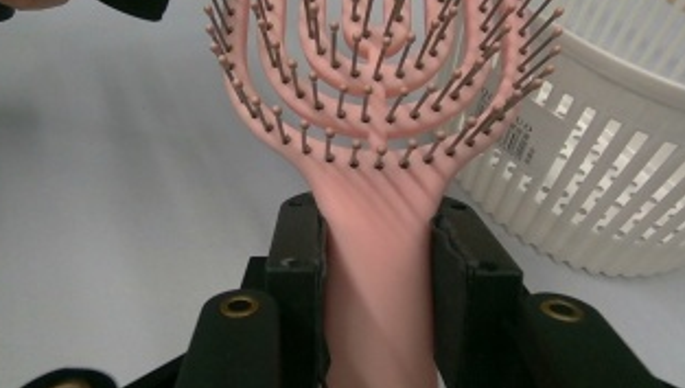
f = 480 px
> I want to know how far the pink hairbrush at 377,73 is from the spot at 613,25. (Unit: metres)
about 0.288m
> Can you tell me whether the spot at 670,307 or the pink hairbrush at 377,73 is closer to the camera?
the pink hairbrush at 377,73
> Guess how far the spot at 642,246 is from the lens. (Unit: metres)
about 0.186m
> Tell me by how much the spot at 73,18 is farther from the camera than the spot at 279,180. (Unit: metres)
about 0.084m
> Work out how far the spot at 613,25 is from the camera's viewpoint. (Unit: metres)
about 0.302m
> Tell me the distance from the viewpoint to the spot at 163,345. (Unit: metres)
about 0.185m
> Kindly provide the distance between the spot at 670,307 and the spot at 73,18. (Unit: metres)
about 0.384m
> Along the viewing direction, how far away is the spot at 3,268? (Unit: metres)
about 0.203m
